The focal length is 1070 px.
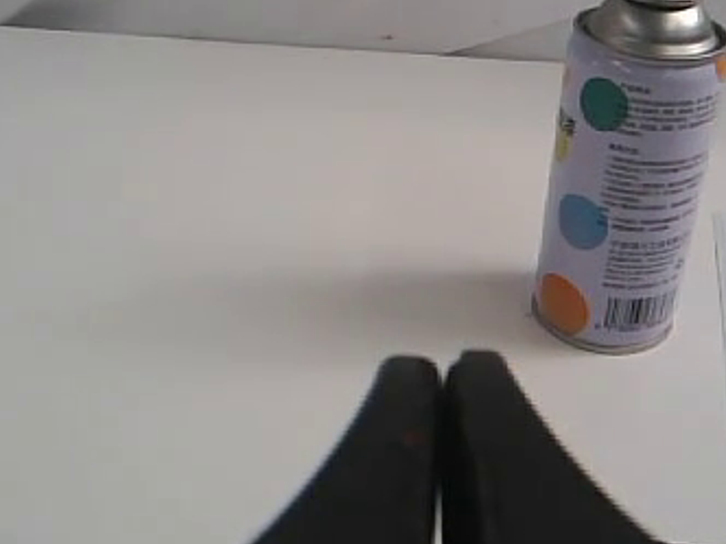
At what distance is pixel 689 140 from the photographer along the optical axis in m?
0.38

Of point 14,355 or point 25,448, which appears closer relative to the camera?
point 25,448

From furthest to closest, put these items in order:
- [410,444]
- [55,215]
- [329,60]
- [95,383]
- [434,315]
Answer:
[329,60]
[55,215]
[434,315]
[95,383]
[410,444]

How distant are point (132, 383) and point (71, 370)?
0.082 ft

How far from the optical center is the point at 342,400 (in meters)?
0.41

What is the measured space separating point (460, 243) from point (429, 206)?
0.118 feet

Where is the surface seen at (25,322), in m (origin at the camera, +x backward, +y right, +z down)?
(-0.449, -0.136, 0.020)

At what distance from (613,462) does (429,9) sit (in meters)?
0.37

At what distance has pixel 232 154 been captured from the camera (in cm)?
56.9

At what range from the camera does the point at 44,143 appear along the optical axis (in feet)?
1.88

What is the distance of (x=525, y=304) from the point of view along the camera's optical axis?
1.516 feet

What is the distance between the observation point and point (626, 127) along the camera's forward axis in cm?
37.9

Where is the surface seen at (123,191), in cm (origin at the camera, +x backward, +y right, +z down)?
(-53.5, -11.7, -4.0)

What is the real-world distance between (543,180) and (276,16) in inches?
9.02

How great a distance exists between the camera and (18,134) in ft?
1.90

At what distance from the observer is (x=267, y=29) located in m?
0.69
